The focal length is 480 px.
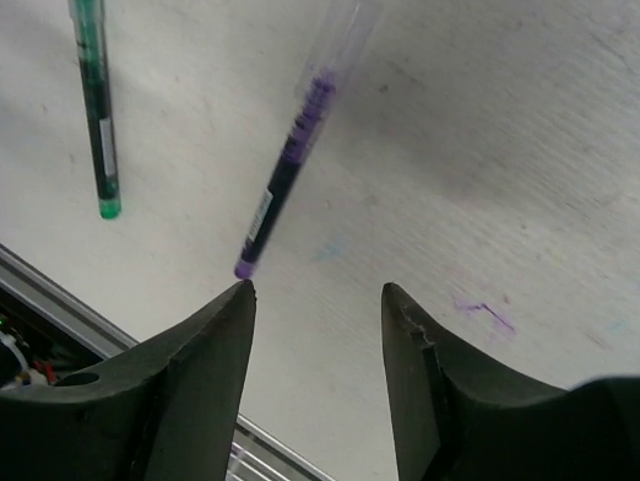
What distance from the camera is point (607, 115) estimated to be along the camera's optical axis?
13.9 centimetres

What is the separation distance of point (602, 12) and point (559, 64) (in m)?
0.02

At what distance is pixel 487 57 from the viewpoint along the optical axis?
145mm

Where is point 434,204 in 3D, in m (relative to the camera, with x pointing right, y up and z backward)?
(0.043, 0.014, -0.179)

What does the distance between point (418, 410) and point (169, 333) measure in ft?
0.18

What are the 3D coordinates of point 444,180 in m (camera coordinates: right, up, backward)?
(0.045, 0.022, -0.173)

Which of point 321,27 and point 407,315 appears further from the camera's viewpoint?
point 321,27

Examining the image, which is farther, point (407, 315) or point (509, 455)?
point (407, 315)

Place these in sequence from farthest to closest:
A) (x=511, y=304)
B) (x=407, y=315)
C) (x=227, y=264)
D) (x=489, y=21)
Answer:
(x=227, y=264), (x=511, y=304), (x=489, y=21), (x=407, y=315)

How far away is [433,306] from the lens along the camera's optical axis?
0.21m

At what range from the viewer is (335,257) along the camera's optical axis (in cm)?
21.4

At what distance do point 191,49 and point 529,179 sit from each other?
0.14m

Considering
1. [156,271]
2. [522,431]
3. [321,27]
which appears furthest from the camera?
[156,271]

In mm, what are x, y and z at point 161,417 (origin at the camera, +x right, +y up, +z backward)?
(-24, -26, -72)

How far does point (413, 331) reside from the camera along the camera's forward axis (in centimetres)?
10.2

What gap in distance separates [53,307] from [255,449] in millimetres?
187

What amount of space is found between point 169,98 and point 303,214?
0.246 feet

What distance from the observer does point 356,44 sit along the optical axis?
0.16 metres

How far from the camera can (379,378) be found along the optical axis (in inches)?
9.70

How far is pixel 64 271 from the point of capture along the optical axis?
32.3cm

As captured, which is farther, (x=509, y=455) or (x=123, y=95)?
(x=123, y=95)

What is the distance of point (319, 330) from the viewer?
0.25 metres

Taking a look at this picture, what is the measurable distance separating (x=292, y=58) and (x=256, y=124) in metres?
0.03
